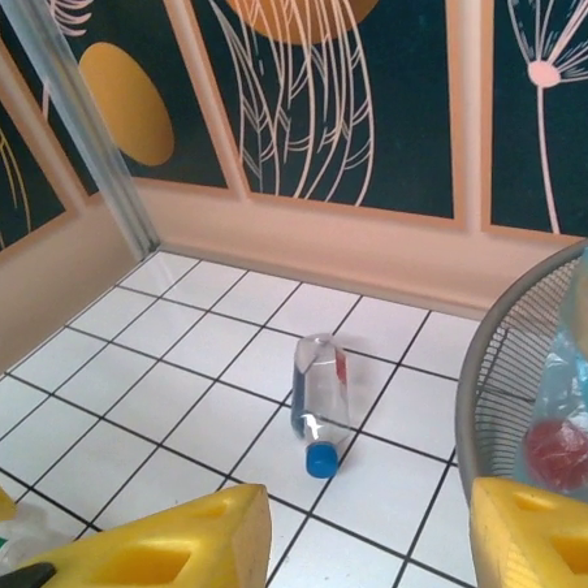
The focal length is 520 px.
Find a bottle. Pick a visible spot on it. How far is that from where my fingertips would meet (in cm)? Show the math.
Where the fingertips would meet: at (367, 507), depth ≈ 9.3 cm
Bottle: at (320, 370), depth ≈ 55.9 cm
Forward = object depth - fingertip depth = 55.9 - 9.3 = 46.6 cm
Right of the fingertips ≈ -4.0 cm
Down from the fingertips ≈ 2.2 cm
Distance = sqrt(forward^2 + right^2 + down^2) = sqrt(46.6^2 + (-4.0)^2 + 2.2^2) = 46.8 cm
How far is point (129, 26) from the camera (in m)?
0.647
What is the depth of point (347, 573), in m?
0.433
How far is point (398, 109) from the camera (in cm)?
54.6
